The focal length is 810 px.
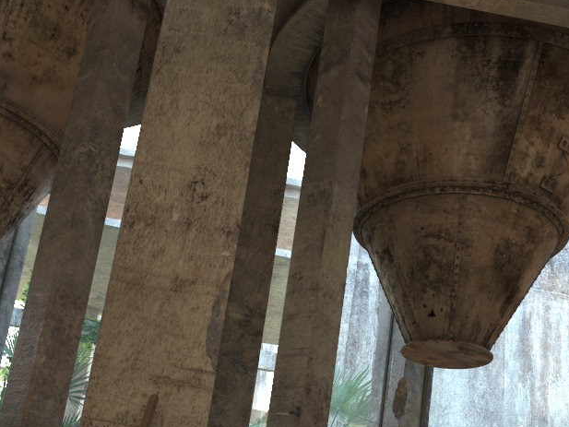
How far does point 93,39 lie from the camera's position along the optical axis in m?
6.60

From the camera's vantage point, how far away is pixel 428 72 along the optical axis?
736 cm

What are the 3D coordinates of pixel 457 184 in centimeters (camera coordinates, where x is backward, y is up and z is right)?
(-722, 22, 147)

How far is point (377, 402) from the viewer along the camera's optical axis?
4018 centimetres

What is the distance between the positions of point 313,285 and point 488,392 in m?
46.8

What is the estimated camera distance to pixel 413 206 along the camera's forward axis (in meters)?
7.39

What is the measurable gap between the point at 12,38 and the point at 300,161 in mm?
17570

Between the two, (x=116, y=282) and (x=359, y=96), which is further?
(x=359, y=96)

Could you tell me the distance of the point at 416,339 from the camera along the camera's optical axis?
737 cm

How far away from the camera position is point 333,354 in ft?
19.2

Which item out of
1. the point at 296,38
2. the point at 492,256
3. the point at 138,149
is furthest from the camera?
the point at 296,38

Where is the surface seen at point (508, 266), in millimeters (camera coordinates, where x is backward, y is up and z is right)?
(-7288, -478, 1948)

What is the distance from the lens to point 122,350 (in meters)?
4.01

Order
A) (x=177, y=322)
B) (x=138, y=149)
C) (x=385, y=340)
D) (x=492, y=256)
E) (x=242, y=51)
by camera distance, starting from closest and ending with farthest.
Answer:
1. (x=177, y=322)
2. (x=138, y=149)
3. (x=242, y=51)
4. (x=492, y=256)
5. (x=385, y=340)

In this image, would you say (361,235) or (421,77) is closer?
(421,77)

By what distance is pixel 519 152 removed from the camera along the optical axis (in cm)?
723

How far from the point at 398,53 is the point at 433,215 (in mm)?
1415

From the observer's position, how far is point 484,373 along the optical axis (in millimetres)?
50847

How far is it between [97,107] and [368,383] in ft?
135

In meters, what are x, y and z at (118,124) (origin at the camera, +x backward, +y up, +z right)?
(-6.36, 0.67, -1.27)

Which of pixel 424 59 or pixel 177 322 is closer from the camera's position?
pixel 177 322

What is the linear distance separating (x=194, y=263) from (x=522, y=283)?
4121 mm

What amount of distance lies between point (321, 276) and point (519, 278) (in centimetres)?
235
